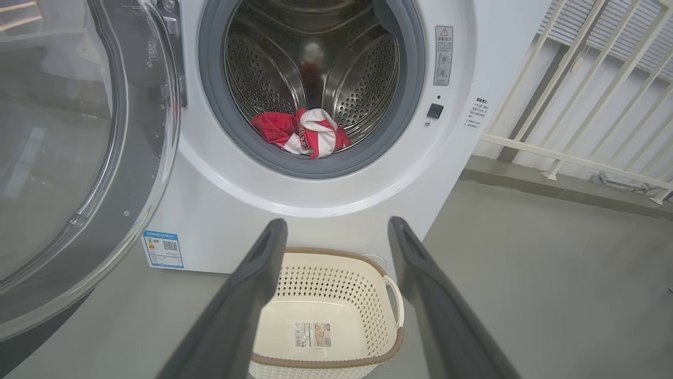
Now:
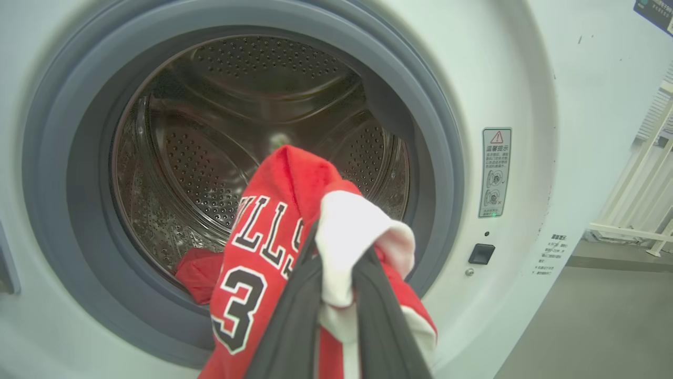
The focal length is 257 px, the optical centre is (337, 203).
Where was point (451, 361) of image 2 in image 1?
[413, 182]
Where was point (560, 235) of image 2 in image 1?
[483, 99]
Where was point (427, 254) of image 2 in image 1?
[400, 110]
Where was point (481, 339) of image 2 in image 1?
[432, 169]
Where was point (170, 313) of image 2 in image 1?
[255, 137]
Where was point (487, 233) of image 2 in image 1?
[438, 97]
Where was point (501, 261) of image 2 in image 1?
[447, 117]
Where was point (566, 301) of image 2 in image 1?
[547, 221]
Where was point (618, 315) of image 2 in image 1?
[592, 236]
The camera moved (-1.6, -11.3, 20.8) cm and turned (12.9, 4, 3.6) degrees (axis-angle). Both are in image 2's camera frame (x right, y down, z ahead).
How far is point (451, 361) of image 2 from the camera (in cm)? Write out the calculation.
Same point in image 1: (413, 182)
Lens distortion: small
With the camera's turn undone = (413, 182) rotated by (-12.9, -4, -3.6) degrees = (394, 236)
Disparity in y = 236 - 361 = -125 px
Pixels from centre = 236 - 203 = 33 px
Depth = (focal length · move down - pixels from centre · move ahead) / disparity = (257 · (-11.3) - 33 · 20.8) / (-125) = (-2904.1 - 686.4) / (-125) = -3590.5 / (-125) = 28.7 cm
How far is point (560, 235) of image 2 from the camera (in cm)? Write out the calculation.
Same point in image 1: (483, 99)
Lens distortion: too large to triangulate
Estimated depth ≈ 23.4 cm
